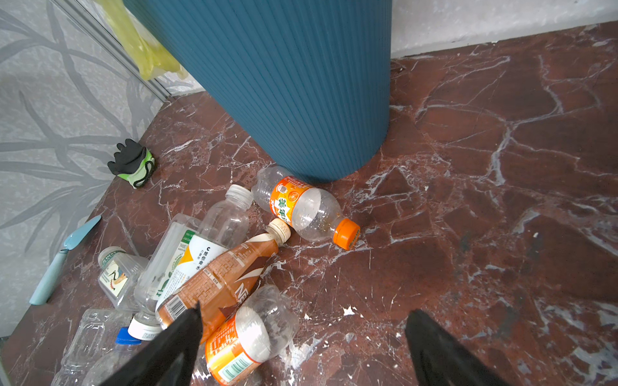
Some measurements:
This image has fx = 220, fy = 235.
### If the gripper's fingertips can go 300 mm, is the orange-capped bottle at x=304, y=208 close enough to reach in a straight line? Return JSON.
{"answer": true}

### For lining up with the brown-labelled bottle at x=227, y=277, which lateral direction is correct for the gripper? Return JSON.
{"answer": "left"}

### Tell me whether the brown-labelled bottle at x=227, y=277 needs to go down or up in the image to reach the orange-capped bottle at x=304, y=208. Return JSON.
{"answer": "up"}

